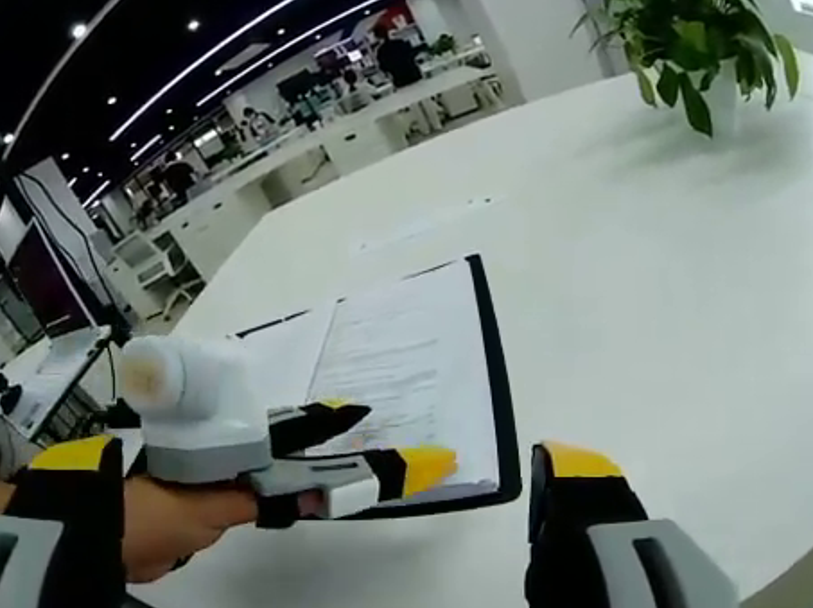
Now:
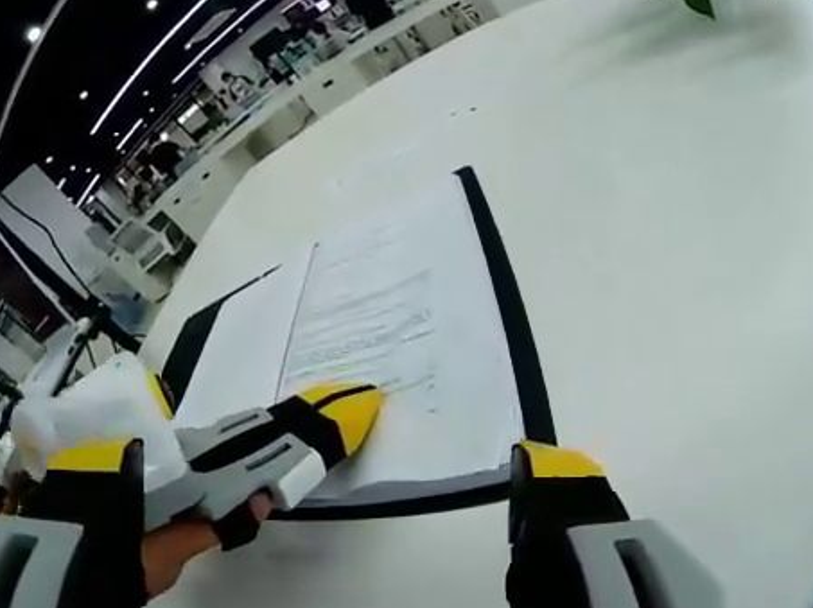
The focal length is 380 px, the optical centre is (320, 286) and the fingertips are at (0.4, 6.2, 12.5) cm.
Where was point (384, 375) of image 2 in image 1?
[393, 412]
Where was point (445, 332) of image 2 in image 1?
[445, 387]
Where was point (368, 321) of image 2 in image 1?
[382, 371]
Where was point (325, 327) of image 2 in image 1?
[346, 371]
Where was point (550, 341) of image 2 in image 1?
[523, 403]
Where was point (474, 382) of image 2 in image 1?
[464, 426]
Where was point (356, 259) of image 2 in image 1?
[375, 320]
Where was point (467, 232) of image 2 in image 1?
[471, 312]
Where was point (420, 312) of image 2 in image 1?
[428, 371]
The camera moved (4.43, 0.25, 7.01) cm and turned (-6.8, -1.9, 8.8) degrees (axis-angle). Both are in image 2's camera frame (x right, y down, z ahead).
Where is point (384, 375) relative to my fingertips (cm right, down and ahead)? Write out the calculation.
Match in image 1: (393, 412)
Lens distortion: too large to triangulate
Depth: about 24.2 cm
Right of the camera: about 4.3 cm
Down from the camera: about 5.9 cm
Offset = (right, down, depth) - fingertips = (4.3, 5.9, 24.2) - (0.4, 6.2, 12.5) = (3.9, -0.3, 11.7) cm
Between the fingers? no
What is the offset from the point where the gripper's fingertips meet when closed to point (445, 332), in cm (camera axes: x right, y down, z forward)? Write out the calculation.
Match in image 1: (445, 387)
Lens distortion: too large to triangulate
Depth: about 23.3 cm
Right of the camera: about 8.1 cm
Down from the camera: about 3.0 cm
Offset = (right, down, depth) - fingertips = (8.1, 3.0, 23.3) - (0.4, 6.2, 12.5) = (7.7, -3.2, 10.8) cm
Between the fingers? no
